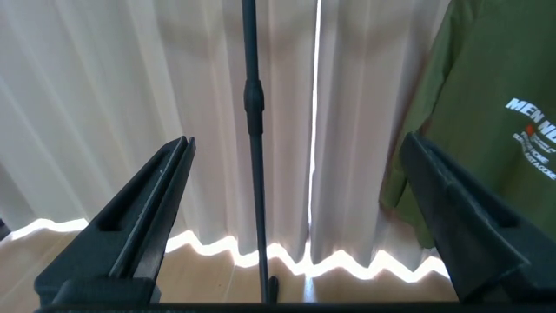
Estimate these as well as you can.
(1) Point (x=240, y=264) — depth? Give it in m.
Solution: 1.05 m
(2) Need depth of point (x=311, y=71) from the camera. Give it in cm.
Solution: 61 cm
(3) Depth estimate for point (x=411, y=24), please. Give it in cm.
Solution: 53 cm
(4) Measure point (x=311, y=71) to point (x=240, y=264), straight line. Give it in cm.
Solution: 77 cm
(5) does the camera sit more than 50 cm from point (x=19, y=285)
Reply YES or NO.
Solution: YES
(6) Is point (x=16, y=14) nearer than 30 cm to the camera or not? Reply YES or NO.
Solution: NO
